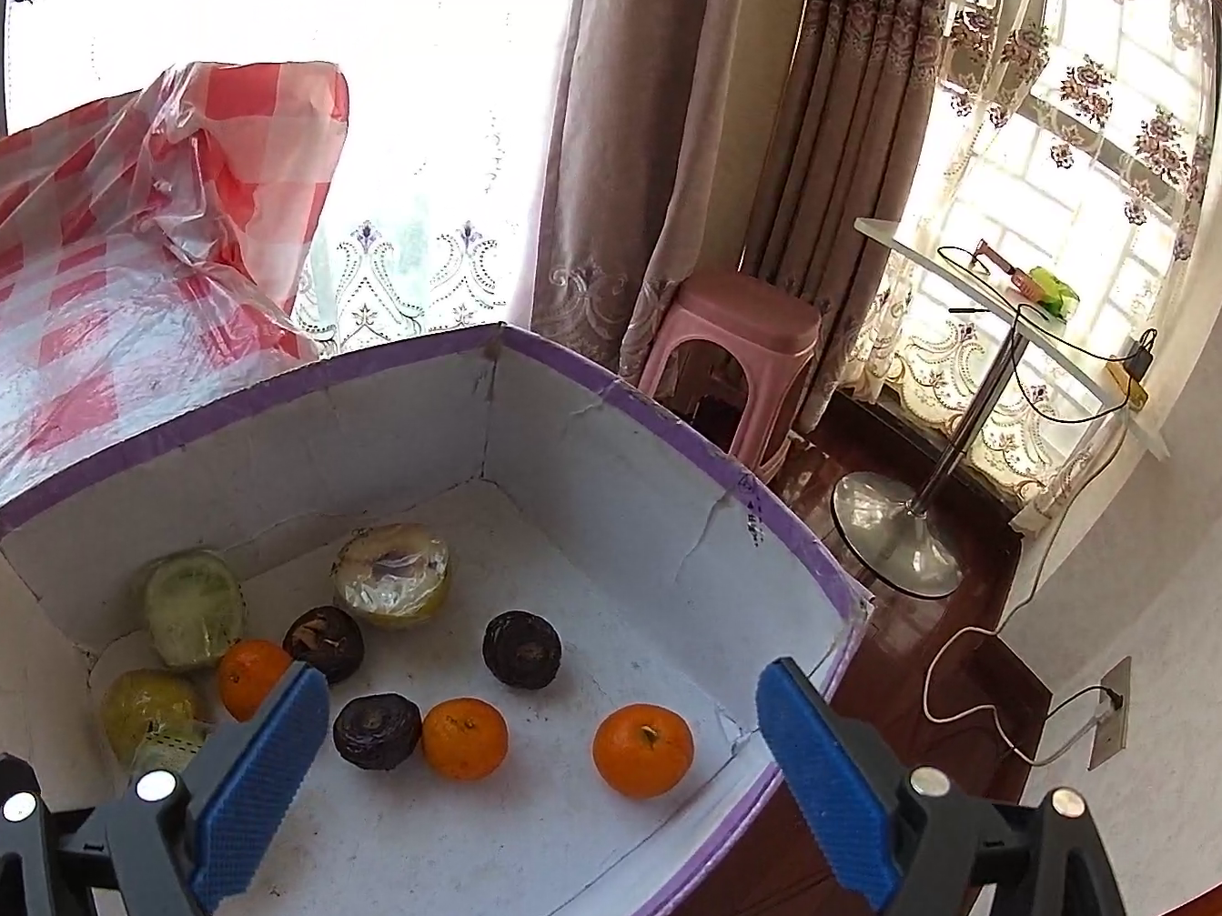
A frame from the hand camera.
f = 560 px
### What does the dark fruit seen at (519, 646) measure across? Use a full sentence.
Measured across, the dark fruit seen at (519, 646) comes to 3.9 centimetres.

### Which one is farther, camera-wise: the dark fruit seen at (519, 646) or the red-and-white checked plastic cloth seen at (94, 276)? Use a full sentence.
Between the dark fruit seen at (519, 646) and the red-and-white checked plastic cloth seen at (94, 276), the object deeper in the scene is the red-and-white checked plastic cloth.

### How far into the scene is the purple-rimmed cardboard box seen at (412, 912), counting from the camera? Use a full sentence.
In camera coordinates, the purple-rimmed cardboard box seen at (412, 912) has a depth of 18.8 centimetres.

### Estimate the real-world distance between the purple-rimmed cardboard box seen at (412, 912) and the pink stool seen at (756, 321). Use a full sentence.
Taking depth into account, the purple-rimmed cardboard box seen at (412, 912) and the pink stool seen at (756, 321) are 102.1 centimetres apart.

### Estimate the real-world distance between the red-and-white checked plastic cloth seen at (94, 276) and the dark fruit seen at (519, 646). Use a full sentence.
The dark fruit seen at (519, 646) lies at a distance from the red-and-white checked plastic cloth seen at (94, 276) of about 46.9 centimetres.

